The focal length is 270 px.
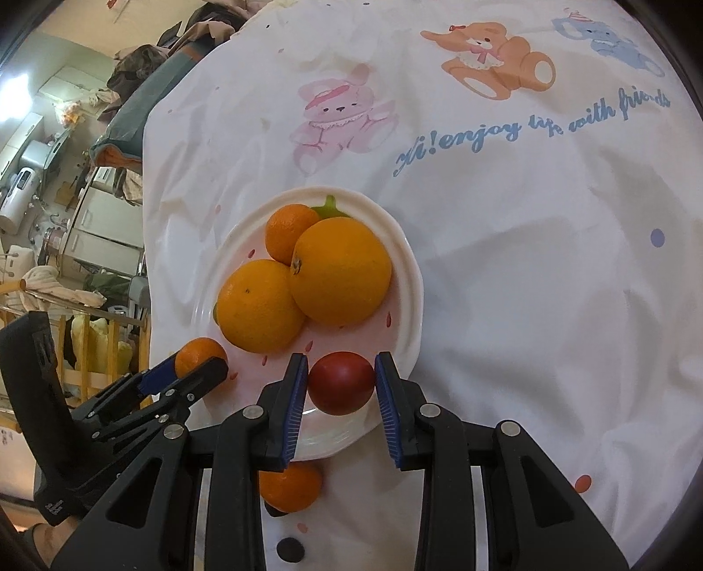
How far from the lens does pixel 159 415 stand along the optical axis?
11.4 centimetres

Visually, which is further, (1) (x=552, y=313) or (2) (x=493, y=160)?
(2) (x=493, y=160)

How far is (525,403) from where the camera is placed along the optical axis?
100 mm

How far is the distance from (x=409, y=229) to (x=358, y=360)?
8.7cm

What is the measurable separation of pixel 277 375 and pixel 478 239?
0.167 metres

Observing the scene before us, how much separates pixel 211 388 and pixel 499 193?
215 millimetres

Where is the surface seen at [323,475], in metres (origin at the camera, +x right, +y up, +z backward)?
(-0.012, -0.125, -0.153)

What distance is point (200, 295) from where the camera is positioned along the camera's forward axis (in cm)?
22.8

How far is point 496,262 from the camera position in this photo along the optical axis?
124mm

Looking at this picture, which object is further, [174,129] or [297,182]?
[174,129]

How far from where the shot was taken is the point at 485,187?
0.428 feet

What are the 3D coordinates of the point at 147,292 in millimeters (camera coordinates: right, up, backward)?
(-1334, -3, -1528)

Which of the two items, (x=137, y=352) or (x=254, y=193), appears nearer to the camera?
(x=254, y=193)

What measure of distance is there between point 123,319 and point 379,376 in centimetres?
155.0

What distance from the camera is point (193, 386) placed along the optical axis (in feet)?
0.473

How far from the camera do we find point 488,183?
13.0 centimetres

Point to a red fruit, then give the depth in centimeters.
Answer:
[342,382], 11.2 centimeters

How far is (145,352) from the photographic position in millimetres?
1163
